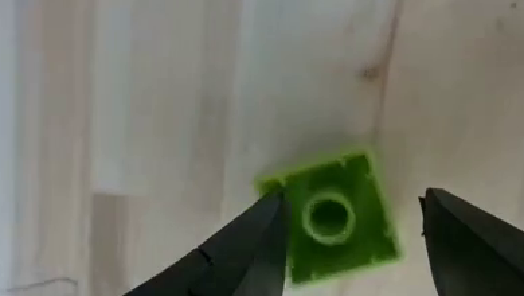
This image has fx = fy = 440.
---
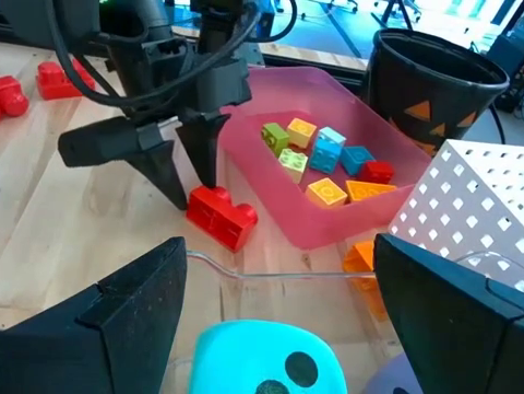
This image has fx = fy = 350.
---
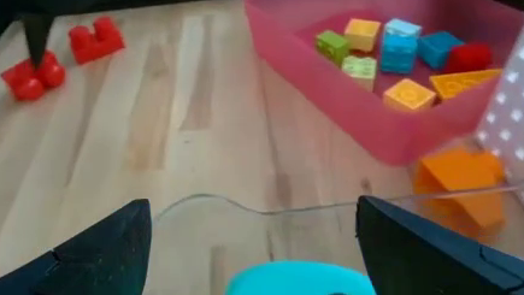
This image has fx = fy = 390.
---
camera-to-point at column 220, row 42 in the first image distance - 13.5 cm
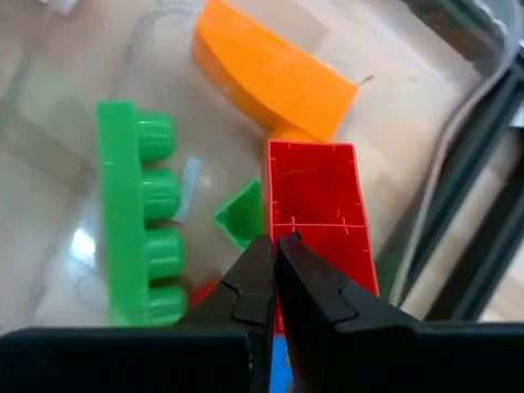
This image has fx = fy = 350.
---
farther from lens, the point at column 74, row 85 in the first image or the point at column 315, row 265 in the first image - the point at column 74, row 85 in the first image
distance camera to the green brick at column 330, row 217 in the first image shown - 12.3 cm
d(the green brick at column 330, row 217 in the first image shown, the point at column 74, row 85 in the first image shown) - 9.1 cm
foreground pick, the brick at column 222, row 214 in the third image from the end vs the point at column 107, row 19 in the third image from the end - the point at column 107, row 19 in the third image from the end
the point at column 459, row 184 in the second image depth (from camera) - 30.3 cm
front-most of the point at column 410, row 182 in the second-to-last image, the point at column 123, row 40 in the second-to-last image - the point at column 410, row 182 in the second-to-last image
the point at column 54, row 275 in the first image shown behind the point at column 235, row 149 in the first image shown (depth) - 2.3 cm
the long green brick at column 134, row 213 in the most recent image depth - 17.8 cm
